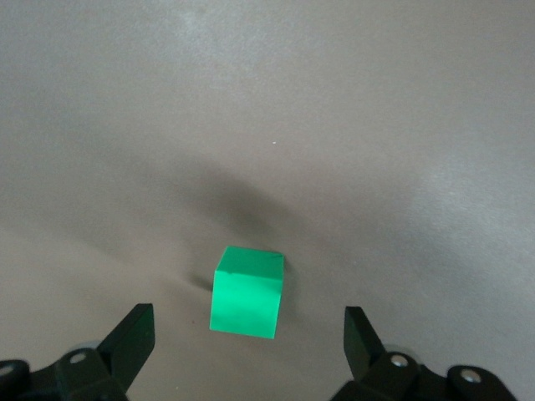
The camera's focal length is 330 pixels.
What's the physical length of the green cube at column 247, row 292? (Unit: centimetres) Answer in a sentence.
The overall length of the green cube at column 247, row 292 works out to 4.6 cm.
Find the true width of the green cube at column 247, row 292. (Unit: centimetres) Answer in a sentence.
The breadth of the green cube at column 247, row 292 is about 3.2 cm.
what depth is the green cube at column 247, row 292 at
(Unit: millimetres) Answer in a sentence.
Looking through the camera, the green cube at column 247, row 292 is about 150 mm away.
